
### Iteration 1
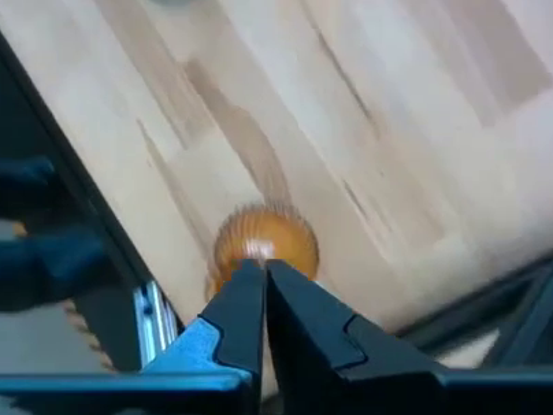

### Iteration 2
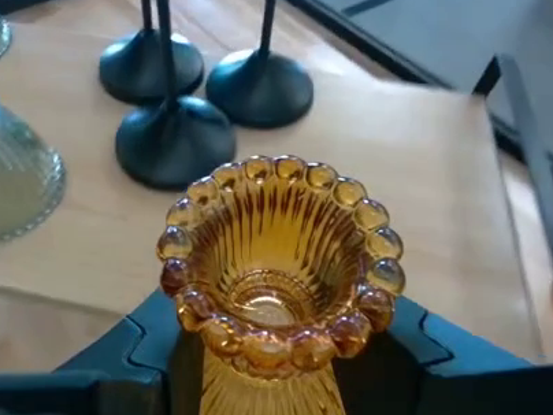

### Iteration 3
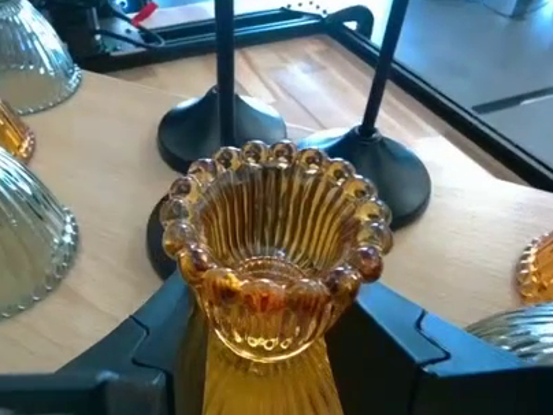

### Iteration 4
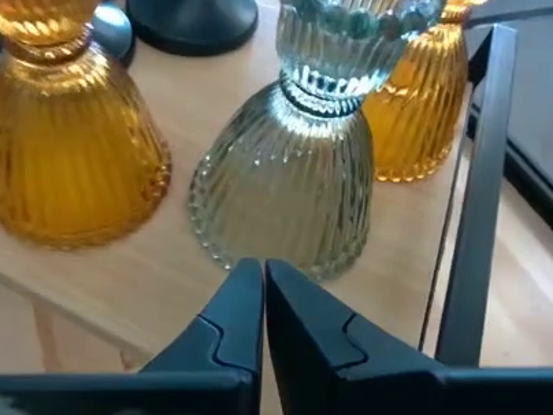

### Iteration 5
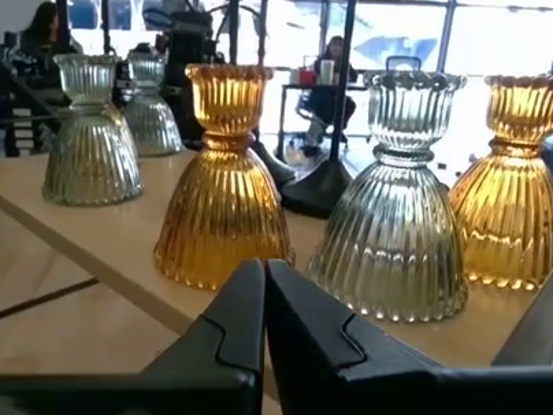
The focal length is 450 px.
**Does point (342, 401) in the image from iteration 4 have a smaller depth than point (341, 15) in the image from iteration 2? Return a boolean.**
True

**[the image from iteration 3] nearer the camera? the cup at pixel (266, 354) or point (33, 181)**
cup at pixel (266, 354)

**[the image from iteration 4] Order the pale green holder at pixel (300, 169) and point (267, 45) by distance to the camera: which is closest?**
pale green holder at pixel (300, 169)

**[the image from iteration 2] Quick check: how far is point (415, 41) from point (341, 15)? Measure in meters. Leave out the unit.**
1.713

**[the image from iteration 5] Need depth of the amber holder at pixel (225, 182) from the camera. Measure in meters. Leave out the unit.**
0.197

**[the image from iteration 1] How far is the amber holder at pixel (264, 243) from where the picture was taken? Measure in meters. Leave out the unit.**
0.285

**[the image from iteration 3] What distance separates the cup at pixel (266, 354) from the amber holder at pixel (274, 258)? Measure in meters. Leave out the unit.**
0.020

